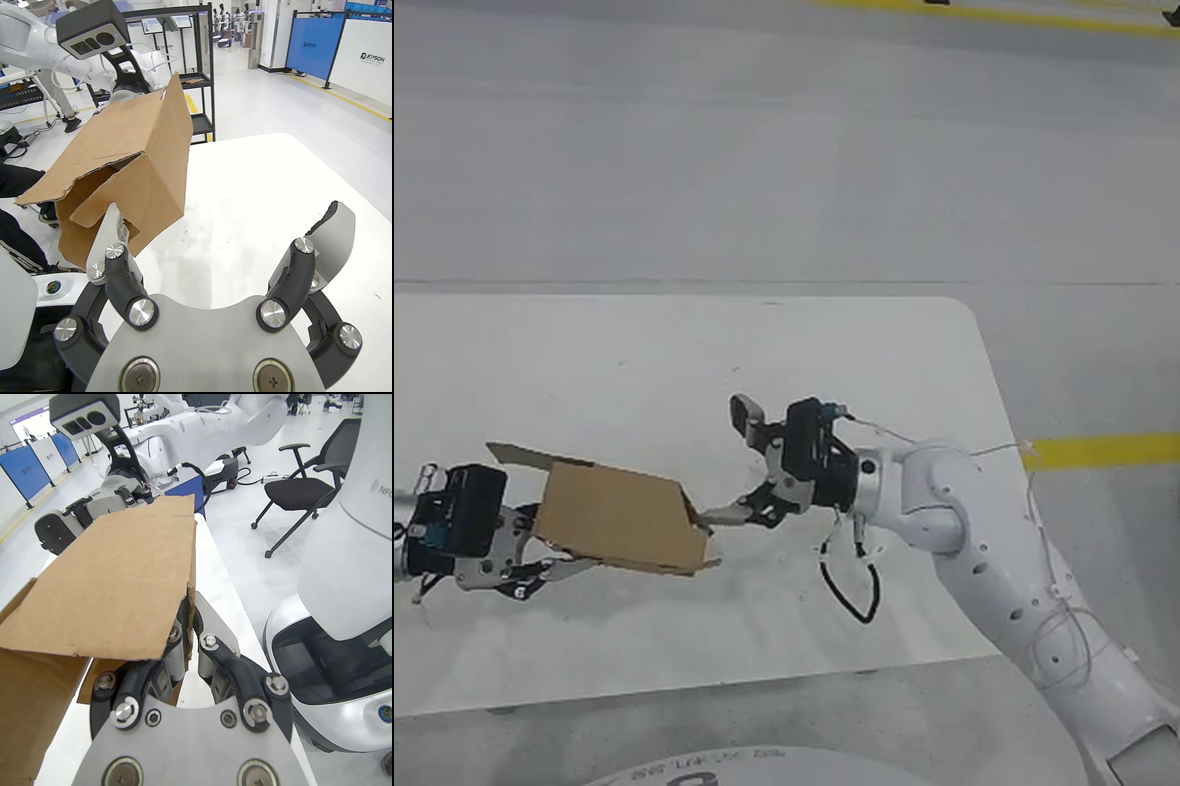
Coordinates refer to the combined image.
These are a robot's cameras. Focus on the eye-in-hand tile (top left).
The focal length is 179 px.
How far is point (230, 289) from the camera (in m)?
0.299
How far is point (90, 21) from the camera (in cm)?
15.9
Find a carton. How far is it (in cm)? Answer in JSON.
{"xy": [129, 155], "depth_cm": 12.1}
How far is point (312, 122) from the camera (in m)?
2.231
